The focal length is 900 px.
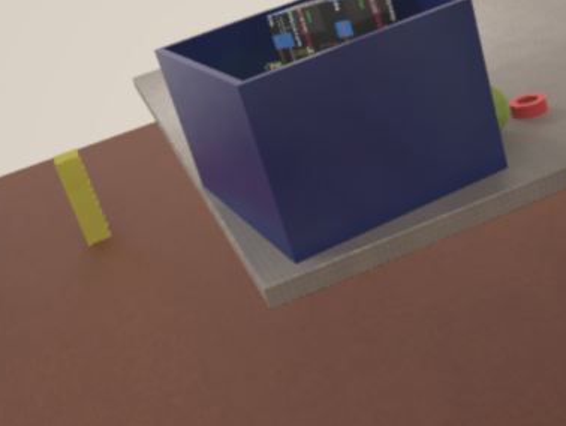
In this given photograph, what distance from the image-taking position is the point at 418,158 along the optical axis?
106.5 centimetres

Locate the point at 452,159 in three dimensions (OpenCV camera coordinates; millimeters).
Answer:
(207, -65, 1082)

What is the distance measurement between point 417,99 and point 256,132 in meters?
0.20

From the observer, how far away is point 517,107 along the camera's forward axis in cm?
125.0

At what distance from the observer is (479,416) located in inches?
83.79

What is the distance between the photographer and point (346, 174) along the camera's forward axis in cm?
103.7

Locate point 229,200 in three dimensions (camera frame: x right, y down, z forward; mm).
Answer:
(-73, -18, 1252)

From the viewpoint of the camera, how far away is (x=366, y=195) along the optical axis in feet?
3.45

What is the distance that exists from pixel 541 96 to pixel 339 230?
0.41 m

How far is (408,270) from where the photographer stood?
2909 millimetres

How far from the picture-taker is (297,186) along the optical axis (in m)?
1.02

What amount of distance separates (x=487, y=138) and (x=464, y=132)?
1.34 inches

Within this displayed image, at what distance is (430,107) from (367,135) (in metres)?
0.09

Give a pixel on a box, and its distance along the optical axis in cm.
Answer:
[330,21], 114.9 cm

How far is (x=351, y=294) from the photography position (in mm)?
2878
